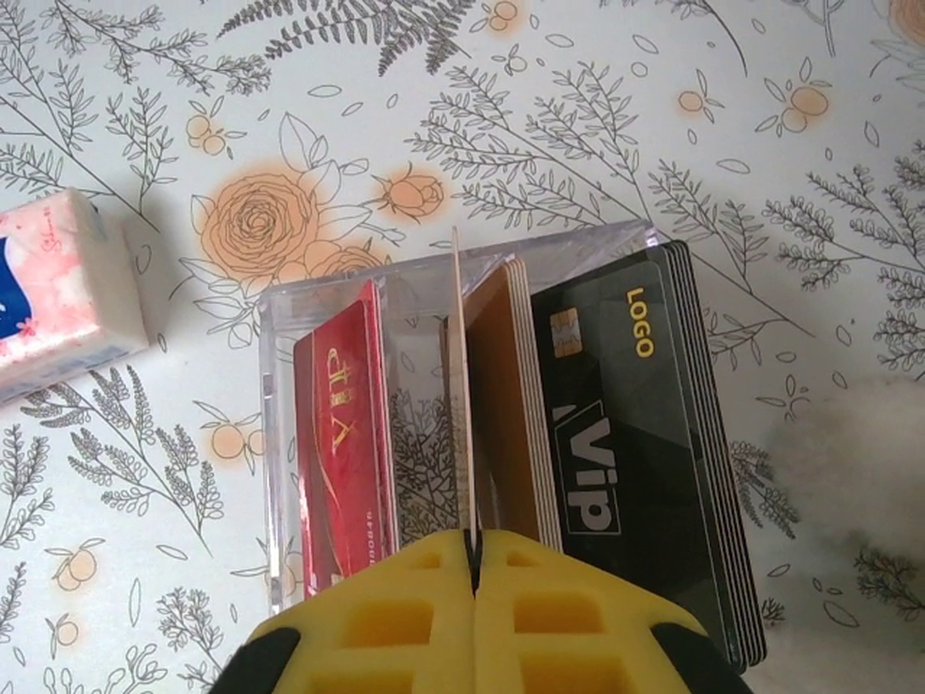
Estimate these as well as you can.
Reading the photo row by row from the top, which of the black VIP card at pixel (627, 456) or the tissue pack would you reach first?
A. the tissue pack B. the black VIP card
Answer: A.
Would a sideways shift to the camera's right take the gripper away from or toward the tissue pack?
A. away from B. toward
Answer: A.
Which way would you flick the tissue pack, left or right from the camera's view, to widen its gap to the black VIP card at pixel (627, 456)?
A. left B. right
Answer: A.
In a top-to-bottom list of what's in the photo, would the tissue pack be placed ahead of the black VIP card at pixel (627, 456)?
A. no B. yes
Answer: B.
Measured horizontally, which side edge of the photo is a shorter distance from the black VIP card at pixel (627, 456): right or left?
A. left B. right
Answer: B.
